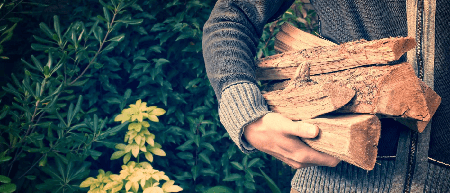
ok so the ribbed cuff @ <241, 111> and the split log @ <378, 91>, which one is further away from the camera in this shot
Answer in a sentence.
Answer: Comparing the split log @ <378, 91> and the ribbed cuff @ <241, 111>, the more distant object is the ribbed cuff.
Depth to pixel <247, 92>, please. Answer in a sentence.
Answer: In this image, the depth of pixel <247, 92> is roughly 52.3 centimetres.
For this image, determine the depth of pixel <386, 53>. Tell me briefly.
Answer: Pixel <386, 53> sits 44.7 centimetres from the camera.
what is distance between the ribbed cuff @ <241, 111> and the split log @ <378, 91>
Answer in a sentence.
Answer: A string stretched from the ribbed cuff @ <241, 111> to the split log @ <378, 91> would measure 21.5 centimetres.
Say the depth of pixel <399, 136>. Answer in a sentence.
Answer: From where the picture was taken, pixel <399, 136> is about 54.2 centimetres away.
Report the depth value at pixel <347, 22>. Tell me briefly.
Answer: Looking through the camera, pixel <347, 22> is about 59.0 centimetres away.
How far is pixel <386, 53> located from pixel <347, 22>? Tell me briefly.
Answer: As the crow flies, pixel <386, 53> to pixel <347, 22> is 16.6 centimetres.
